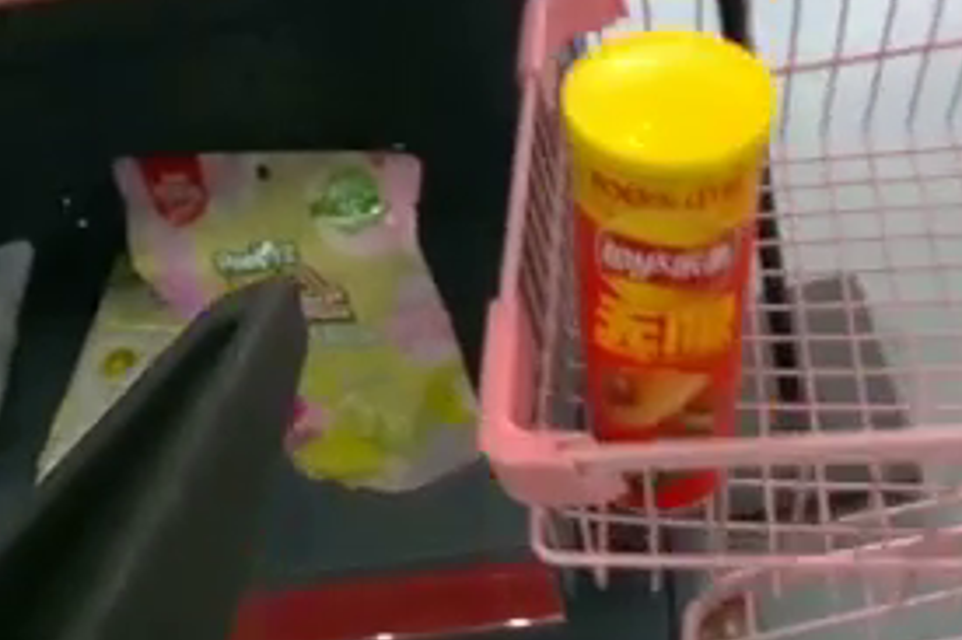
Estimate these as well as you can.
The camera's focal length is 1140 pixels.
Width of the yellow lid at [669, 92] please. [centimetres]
roughly 6.6 centimeters

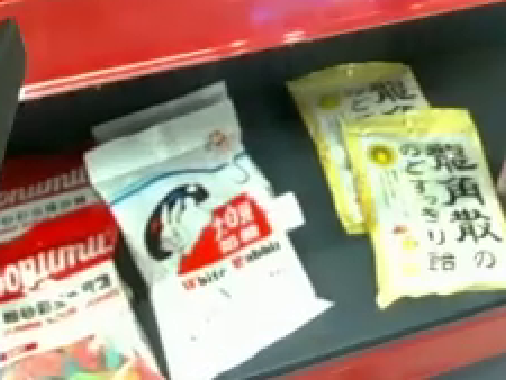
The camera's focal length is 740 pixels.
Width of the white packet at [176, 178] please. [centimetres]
roughly 12.4 centimeters

